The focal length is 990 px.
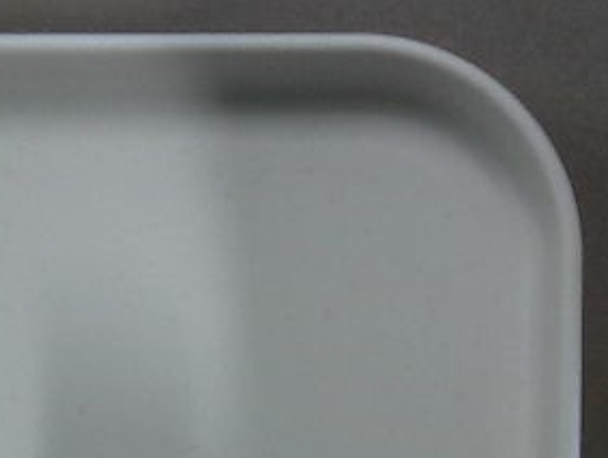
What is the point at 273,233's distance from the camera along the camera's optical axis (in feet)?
0.561

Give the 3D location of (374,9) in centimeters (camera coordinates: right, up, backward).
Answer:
(1.2, 3.7, -17.1)

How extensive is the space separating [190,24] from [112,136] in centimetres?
2.3

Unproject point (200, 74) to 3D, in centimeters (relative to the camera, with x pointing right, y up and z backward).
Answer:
(-1.7, 2.6, -17.6)

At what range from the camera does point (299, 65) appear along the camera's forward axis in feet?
0.564

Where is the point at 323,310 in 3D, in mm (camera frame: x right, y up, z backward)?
(3, -14, -169)

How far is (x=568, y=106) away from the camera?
0.538 ft

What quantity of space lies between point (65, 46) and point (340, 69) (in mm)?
45

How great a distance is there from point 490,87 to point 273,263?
0.154 ft

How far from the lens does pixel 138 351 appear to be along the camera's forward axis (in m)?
0.174

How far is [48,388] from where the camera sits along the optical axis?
0.177 meters

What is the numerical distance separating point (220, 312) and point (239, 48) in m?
0.044

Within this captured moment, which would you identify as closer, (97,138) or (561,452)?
(561,452)

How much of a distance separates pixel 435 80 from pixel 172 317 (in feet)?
0.195

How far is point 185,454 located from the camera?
0.563 ft

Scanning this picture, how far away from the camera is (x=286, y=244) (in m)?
0.171

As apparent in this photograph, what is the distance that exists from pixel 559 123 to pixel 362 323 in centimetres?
4.7

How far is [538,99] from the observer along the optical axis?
0.165 meters

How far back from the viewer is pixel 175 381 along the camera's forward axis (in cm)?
17.3

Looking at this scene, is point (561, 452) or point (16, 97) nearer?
point (561, 452)
